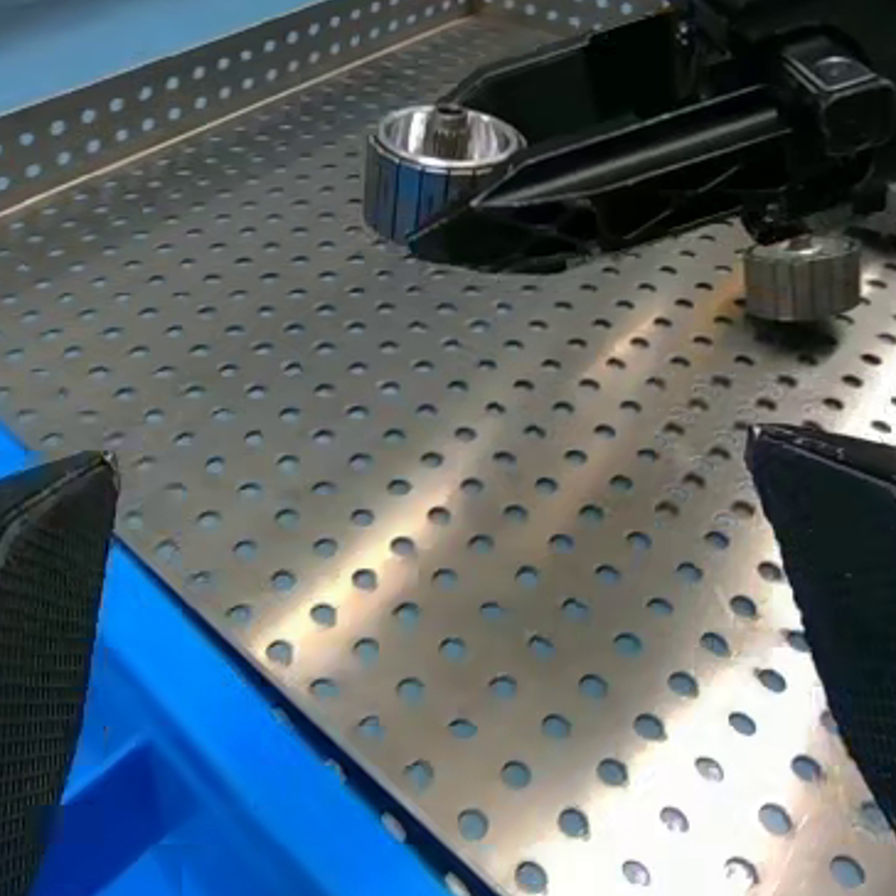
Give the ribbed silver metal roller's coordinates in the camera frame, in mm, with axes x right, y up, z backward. (18, 38, -198)
